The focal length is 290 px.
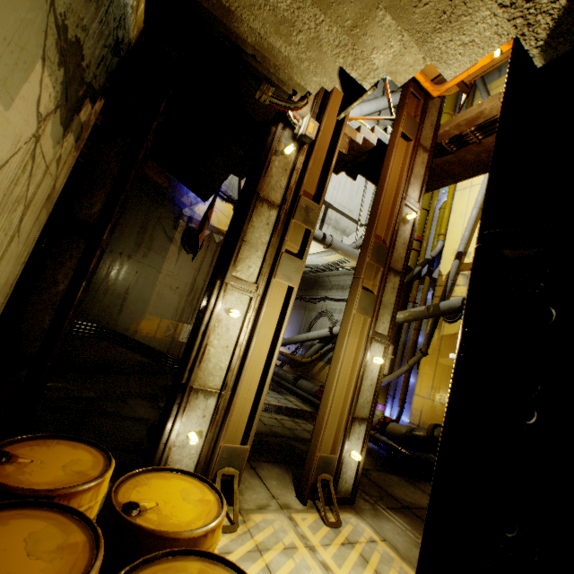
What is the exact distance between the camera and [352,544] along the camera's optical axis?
407cm

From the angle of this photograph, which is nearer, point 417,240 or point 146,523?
point 146,523

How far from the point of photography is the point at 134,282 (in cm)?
734

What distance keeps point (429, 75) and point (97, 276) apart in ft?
27.5

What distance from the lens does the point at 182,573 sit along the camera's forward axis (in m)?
1.44

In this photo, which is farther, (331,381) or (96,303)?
(96,303)

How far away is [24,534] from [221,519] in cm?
103

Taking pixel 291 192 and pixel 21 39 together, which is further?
pixel 291 192

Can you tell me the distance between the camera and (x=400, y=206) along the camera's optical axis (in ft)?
19.8

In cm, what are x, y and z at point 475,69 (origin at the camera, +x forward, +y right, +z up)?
(525, 346, 398)

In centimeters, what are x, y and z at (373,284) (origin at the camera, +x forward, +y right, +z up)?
(570, 172, 4)

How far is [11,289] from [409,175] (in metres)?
6.80

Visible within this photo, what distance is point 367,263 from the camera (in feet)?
18.0

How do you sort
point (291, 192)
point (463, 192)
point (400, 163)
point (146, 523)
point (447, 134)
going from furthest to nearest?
1. point (463, 192)
2. point (447, 134)
3. point (400, 163)
4. point (291, 192)
5. point (146, 523)

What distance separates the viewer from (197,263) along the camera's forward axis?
359 inches

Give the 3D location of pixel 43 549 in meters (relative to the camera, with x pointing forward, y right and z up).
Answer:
(1.36, -1.15, -1.24)

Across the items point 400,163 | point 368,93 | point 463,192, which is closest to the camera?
point 368,93

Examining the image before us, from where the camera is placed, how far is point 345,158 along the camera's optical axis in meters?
7.57

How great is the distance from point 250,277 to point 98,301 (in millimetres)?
4439

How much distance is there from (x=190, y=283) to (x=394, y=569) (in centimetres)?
785

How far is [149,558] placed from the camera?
1.46 meters

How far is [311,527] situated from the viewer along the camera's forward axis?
4176 millimetres

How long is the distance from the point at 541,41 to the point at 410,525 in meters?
6.70
